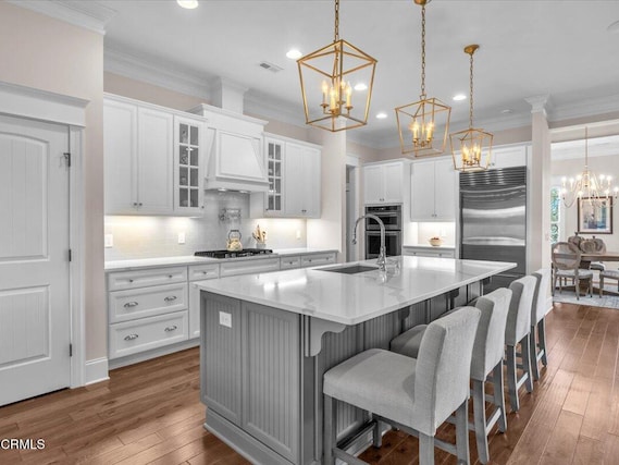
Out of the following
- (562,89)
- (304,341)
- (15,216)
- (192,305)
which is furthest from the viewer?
(562,89)

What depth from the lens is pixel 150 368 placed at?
132 inches

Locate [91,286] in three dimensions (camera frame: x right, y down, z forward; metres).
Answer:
(-1.78, 0.45, 3.02)

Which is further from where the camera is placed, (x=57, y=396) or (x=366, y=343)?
(x=57, y=396)

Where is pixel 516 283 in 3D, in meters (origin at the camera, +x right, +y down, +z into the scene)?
(1.42, 0.35, 2.66)

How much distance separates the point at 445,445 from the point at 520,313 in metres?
1.21

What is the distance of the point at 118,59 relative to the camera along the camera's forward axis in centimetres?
370

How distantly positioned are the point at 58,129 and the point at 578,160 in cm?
981

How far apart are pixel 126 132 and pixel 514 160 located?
5223 mm

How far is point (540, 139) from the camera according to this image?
537cm

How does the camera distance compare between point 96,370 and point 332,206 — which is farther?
point 332,206

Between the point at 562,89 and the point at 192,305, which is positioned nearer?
the point at 192,305

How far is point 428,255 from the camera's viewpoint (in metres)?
6.39

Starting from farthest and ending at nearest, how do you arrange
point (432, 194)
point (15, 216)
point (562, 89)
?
1. point (432, 194)
2. point (562, 89)
3. point (15, 216)

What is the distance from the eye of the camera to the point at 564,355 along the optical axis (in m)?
3.82

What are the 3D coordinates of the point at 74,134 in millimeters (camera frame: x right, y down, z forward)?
(-1842, -766, 2878)

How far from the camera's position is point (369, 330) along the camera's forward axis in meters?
2.24

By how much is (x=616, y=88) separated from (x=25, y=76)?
6.37m

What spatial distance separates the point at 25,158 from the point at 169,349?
211 centimetres

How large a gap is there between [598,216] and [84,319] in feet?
32.1

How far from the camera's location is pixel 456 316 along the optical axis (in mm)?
1611

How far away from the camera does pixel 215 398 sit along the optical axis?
7.54ft

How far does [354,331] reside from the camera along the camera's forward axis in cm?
212
